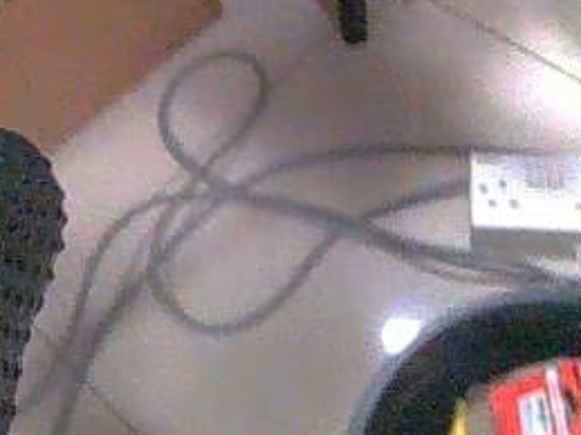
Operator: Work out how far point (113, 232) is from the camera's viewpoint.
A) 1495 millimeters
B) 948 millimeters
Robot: B
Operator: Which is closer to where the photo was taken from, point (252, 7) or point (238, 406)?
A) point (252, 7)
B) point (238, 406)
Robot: B
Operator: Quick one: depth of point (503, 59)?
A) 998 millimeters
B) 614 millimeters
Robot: A
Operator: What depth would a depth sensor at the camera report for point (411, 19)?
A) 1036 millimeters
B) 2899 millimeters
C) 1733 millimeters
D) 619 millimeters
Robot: A
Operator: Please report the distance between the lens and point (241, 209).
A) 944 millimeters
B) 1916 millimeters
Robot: A
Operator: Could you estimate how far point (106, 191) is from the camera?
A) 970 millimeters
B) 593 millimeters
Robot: A
